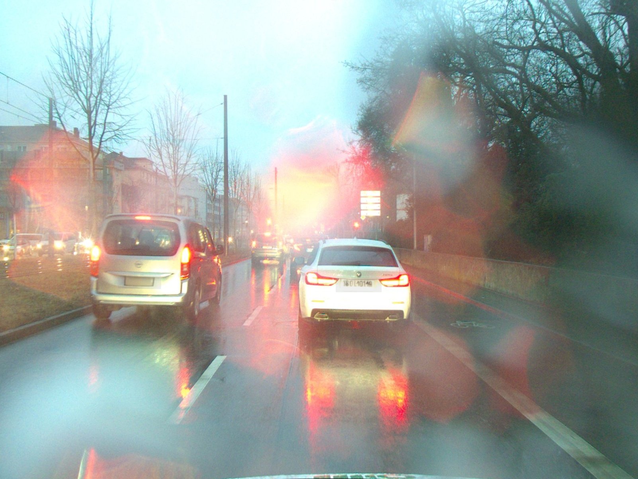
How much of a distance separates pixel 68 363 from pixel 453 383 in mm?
5916

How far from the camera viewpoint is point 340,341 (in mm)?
9707

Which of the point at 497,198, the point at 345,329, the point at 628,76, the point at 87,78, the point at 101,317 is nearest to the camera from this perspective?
the point at 345,329

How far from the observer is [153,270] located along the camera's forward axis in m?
10.4

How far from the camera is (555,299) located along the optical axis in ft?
42.5

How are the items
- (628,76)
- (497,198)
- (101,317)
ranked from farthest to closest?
(497,198), (628,76), (101,317)

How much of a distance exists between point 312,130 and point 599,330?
49.2m

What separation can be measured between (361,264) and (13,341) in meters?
5.03

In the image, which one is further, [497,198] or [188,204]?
[497,198]

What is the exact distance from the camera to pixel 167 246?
34.3 feet

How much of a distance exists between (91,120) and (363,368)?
10859 millimetres

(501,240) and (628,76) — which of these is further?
(501,240)

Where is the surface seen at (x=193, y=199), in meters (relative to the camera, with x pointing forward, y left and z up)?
(10.52, 2.05, 0.62)

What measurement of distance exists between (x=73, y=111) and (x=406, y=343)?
11514 millimetres

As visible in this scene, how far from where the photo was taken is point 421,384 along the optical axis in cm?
967

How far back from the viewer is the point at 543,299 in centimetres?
1370

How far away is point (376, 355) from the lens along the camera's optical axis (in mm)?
9710

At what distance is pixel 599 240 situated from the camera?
1371 centimetres

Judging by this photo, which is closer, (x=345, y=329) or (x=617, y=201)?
(x=345, y=329)

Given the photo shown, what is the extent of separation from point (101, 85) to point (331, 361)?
430 inches

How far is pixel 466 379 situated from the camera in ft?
31.1

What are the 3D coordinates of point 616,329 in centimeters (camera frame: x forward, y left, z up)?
(1017, -473, -136)

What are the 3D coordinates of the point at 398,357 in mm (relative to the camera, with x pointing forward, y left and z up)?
(9668, -1191, -1690)
